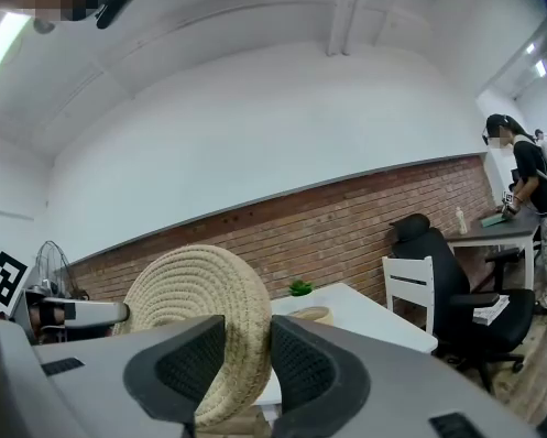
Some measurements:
**Question:** What distance separates the spot at pixel (358,187) from the camera in cm? A rough figure will do.
**Answer:** around 124 cm

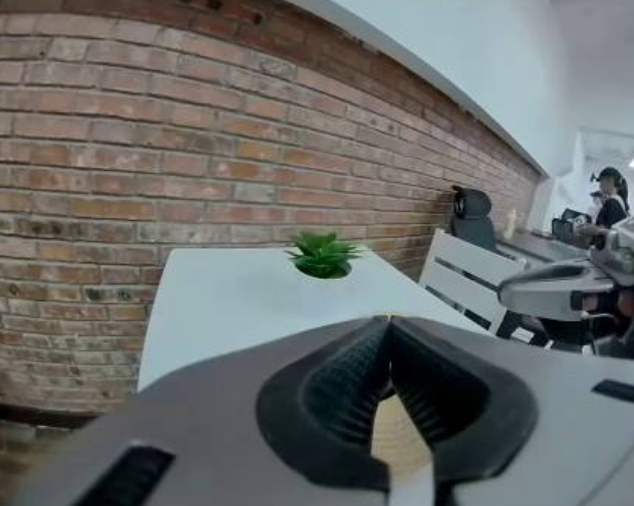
**Question:** What distance separates the spot at pixel (584,259) from the camera in cm? A rough figure will do.
**Answer:** around 14 cm

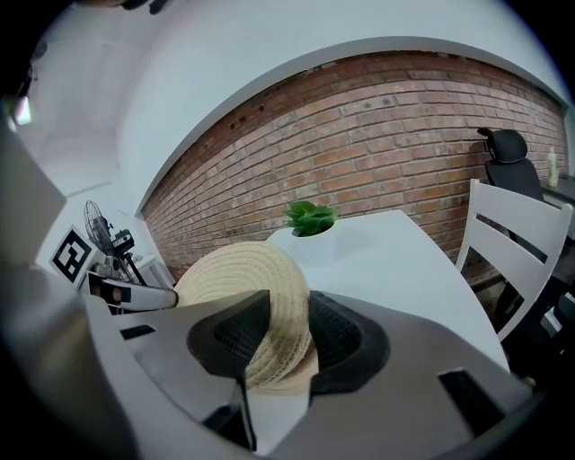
**Question:** What distance separates the spot at pixel (346,284) from the camera in cm? A rough figure will do.
**Answer:** around 25 cm

